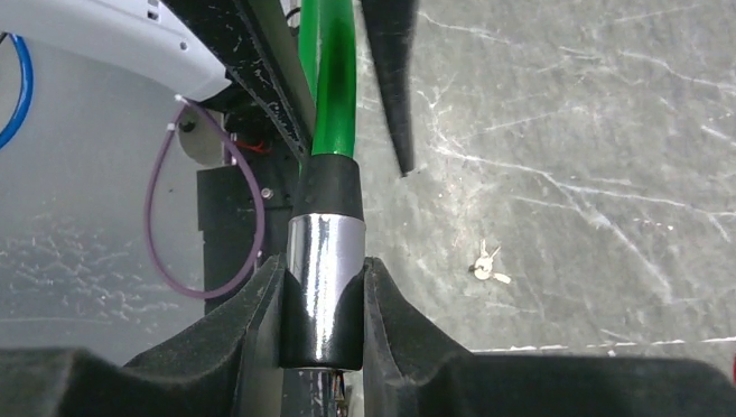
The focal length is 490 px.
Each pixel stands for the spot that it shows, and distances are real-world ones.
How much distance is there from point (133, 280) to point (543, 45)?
490 mm

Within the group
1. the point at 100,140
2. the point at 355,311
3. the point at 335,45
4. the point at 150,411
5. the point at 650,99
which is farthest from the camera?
the point at 100,140

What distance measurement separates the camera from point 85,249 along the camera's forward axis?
0.52m

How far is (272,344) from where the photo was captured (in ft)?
0.34

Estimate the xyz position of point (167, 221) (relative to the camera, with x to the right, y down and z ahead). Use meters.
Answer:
(-0.215, 0.014, 0.509)

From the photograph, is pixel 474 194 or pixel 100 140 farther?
pixel 100 140

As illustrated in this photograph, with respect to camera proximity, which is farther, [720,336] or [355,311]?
[720,336]

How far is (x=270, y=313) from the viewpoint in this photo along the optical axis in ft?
0.34

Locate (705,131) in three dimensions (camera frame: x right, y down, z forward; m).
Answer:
(0.316, -0.072, 0.468)

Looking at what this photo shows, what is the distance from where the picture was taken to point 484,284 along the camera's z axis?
1.527ft

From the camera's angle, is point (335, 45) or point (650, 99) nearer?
point (335, 45)

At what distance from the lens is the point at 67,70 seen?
558 millimetres

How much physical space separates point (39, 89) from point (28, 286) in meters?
0.23

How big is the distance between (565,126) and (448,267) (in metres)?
0.18

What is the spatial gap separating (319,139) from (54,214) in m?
0.52

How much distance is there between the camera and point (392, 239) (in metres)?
0.48

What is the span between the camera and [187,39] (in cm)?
34.1

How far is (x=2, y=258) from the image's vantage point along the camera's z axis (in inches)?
20.69

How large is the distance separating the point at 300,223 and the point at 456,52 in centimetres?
43.0

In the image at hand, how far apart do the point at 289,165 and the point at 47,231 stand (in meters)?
0.29

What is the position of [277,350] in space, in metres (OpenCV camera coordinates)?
(-0.021, 0.033, 0.113)

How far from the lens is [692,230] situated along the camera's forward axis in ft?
1.49

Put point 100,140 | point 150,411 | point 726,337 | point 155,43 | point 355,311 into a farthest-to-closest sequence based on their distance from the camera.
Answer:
point 100,140 > point 726,337 > point 155,43 > point 355,311 > point 150,411
